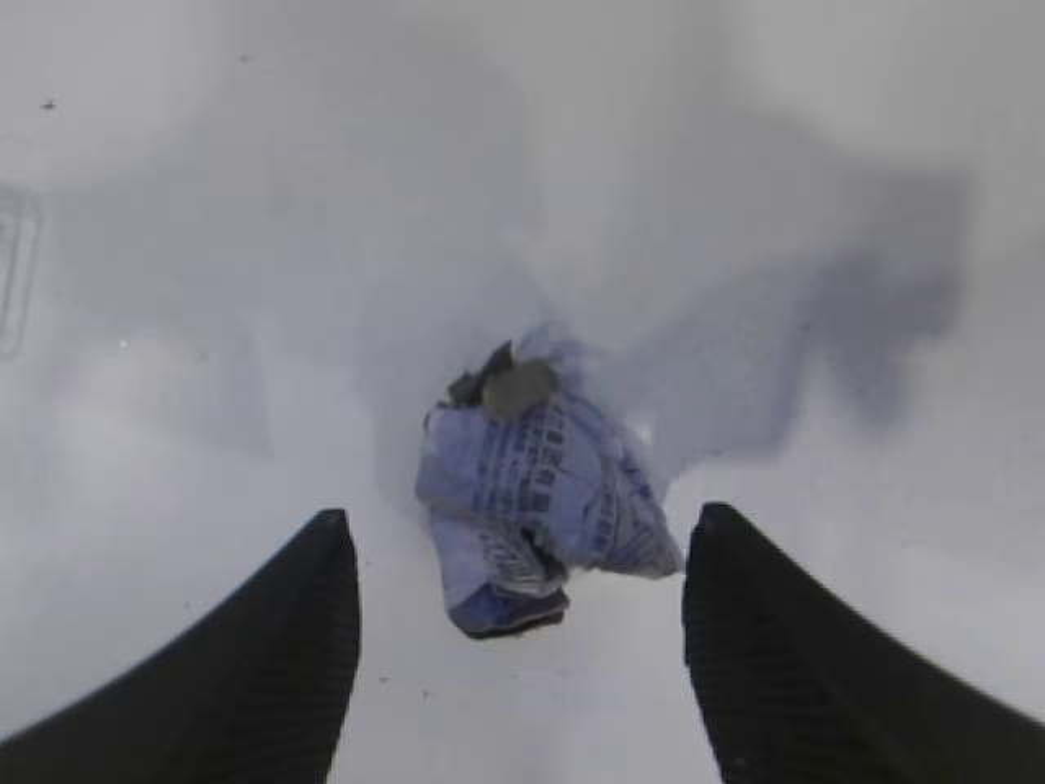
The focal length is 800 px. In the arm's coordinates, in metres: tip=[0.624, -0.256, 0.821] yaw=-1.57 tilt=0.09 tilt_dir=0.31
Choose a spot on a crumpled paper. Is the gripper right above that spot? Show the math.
Crumpled paper: at (541, 492)
Spot straight below the gripper: (517, 526)
Offset right in the image ≈ 0.003 m
Offset up in the image ≈ 0.005 m
Image right, in the arm's axes = (cos(yaw), sin(yaw)) = (cos(-1.57), sin(-1.57)) = (0.001, -1.000)
Image up, in the arm's axes = (-sin(yaw), cos(yaw)) = (1.000, 0.001)
Move = offset right × image right + offset up × image up = 0.003 × (0.001, -1.000) + 0.005 × (1.000, 0.001) = (0.005, -0.003) m
Target = tip + move = (0.624, -0.256) + (0.005, -0.003) = (0.629, -0.259) m
Distance to move = √(0.005² + (-0.003)²) = 0.006 m
Lined up (within 0.02 m)? 0.006 < 0.02, so yes
